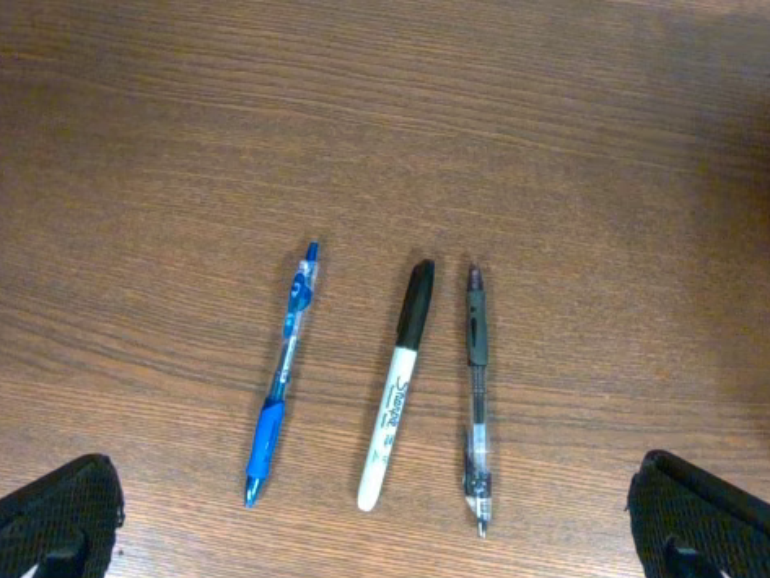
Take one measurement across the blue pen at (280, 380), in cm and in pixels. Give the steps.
Actual size ≈ 14.5 cm
Edge pixels: (249, 507), (314, 241)
Size in the image = sqrt((314 - 249)^2 + (507 - 241)^2) = 274 px
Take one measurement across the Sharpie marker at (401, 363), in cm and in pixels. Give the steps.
Actual size ≈ 13.5 cm
Edge pixels: (367, 509), (426, 261)
Size in the image = sqrt((426 - 367)^2 + (509 - 261)^2) = 255 px
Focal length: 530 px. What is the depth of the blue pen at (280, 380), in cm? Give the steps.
Distance from the camera = focal length * actual size / size in the image = 530 * 14.5 / 274 = 28.0 cm
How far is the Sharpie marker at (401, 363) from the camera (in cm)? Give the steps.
Distance from the camera = focal length * actual size / size in the image = 530 * 13.5 / 255 = 28.1 cm
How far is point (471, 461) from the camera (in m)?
0.278
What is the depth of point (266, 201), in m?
0.305
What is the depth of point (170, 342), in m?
0.292
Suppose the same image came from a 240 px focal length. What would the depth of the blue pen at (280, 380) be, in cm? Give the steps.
Distance from the camera = focal length * actual size / size in the image = 240 * 14.5 / 274 = 12.7 cm
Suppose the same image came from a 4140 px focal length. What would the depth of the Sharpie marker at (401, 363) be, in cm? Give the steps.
Distance from the camera = focal length * actual size / size in the image = 4140 * 13.5 / 255 = 219.2 cm
